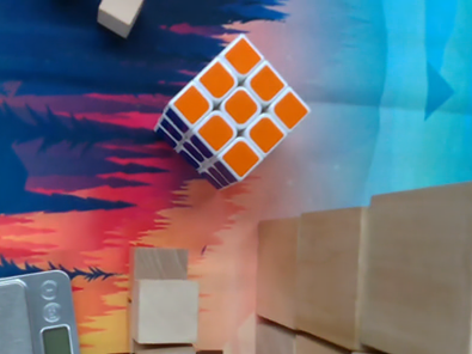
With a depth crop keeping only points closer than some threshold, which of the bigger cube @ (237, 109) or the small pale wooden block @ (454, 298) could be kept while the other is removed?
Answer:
the small pale wooden block
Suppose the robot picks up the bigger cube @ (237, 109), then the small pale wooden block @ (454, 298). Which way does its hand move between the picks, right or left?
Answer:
right
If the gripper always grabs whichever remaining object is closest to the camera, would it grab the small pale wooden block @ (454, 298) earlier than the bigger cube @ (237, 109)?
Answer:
yes
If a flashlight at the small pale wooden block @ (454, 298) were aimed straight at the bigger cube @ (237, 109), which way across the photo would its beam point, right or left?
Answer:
left
